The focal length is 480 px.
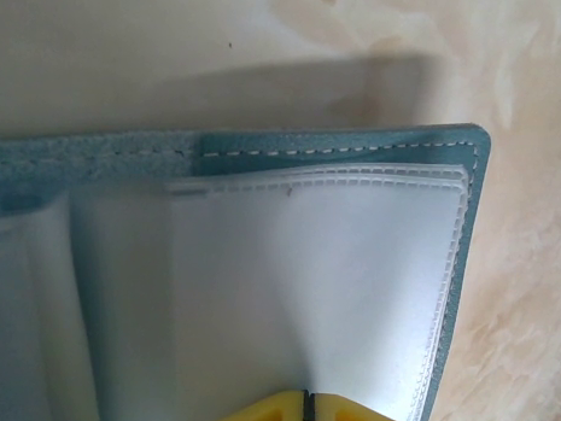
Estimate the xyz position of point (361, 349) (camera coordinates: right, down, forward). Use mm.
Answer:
(19, 33, 109)

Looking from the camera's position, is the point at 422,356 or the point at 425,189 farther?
the point at 422,356

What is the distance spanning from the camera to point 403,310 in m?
0.113

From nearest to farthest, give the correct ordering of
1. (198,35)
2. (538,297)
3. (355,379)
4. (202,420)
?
(198,35), (202,420), (355,379), (538,297)

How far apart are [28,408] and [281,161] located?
5.1cm

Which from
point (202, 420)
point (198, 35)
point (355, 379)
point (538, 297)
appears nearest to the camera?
point (198, 35)

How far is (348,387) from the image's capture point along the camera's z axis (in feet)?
0.368

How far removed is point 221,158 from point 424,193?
0.048 metres

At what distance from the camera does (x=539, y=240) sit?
0.542ft

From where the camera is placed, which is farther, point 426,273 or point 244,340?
point 426,273

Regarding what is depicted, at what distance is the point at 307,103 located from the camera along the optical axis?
0.272ft

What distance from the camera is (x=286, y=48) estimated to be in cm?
7.7

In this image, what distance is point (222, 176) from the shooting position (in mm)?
74

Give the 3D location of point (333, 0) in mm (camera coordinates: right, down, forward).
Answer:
(9, -34, 79)

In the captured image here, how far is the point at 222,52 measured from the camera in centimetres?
7.1

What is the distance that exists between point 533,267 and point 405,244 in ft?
0.317

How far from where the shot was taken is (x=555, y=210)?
16.4 cm

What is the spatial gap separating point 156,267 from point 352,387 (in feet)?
0.213

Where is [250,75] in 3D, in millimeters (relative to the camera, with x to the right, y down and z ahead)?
(-5, -21, 75)

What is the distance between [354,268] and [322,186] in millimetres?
22

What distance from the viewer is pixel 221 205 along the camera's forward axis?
0.075 metres

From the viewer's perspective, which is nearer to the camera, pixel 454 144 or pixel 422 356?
pixel 454 144

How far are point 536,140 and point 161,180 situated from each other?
11.5cm
